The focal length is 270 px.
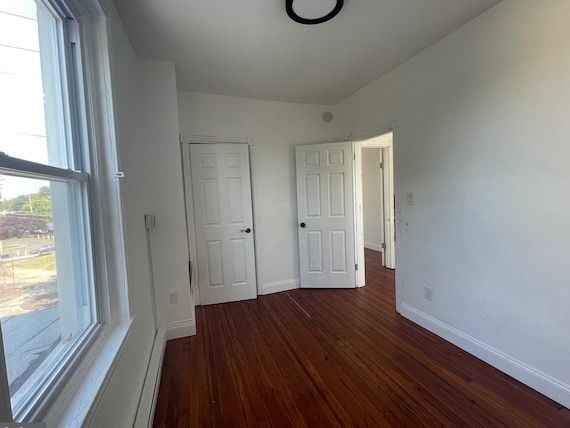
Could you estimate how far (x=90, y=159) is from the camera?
49.7 inches

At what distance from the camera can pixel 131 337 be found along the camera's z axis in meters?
1.47

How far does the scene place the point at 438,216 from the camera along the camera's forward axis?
234 cm

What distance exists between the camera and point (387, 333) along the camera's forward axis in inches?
98.6

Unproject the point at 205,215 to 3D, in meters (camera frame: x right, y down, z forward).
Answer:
(-0.96, 0.01, 3.27)

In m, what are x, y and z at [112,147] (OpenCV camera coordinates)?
(-0.86, -0.33, 1.34)

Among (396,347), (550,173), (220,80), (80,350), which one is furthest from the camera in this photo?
(220,80)

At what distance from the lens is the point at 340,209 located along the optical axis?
3573 millimetres

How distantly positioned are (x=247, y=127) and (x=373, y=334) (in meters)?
2.72

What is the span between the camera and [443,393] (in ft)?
5.77

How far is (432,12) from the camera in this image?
183 centimetres

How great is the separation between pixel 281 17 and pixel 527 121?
5.74 ft

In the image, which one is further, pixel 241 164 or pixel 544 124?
pixel 241 164

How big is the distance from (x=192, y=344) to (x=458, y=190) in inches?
104

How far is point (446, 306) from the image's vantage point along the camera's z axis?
2332mm

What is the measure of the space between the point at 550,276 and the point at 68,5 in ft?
9.49

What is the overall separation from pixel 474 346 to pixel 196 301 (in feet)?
9.23

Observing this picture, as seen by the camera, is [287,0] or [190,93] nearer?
[287,0]

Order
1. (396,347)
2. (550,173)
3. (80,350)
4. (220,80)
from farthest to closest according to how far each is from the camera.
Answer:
(220,80)
(396,347)
(550,173)
(80,350)

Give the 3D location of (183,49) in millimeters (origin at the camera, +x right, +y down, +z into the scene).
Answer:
(-845, -1374, 2218)

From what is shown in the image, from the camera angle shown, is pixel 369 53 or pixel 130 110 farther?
pixel 369 53

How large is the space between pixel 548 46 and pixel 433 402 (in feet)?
7.38

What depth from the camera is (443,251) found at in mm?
2325
